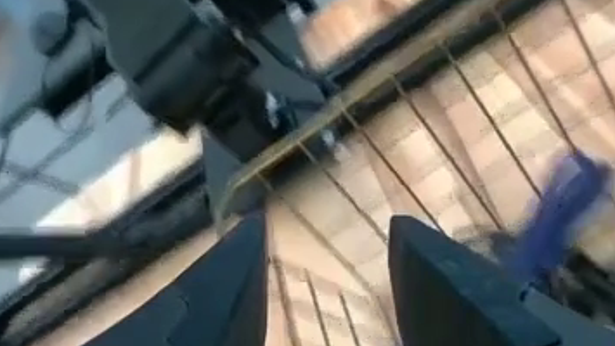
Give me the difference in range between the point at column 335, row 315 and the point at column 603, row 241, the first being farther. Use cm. From the viewpoint, the point at column 335, row 315 is farther than the point at column 603, row 241 by approximately 7 centimetres.
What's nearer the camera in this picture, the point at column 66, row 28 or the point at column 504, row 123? Depth-wise, of the point at column 66, row 28 and the point at column 504, row 123, the nearer is the point at column 504, row 123.
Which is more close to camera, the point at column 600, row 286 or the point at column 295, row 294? Between the point at column 600, row 286 and the point at column 295, row 294, the lens is nearest to the point at column 600, row 286.
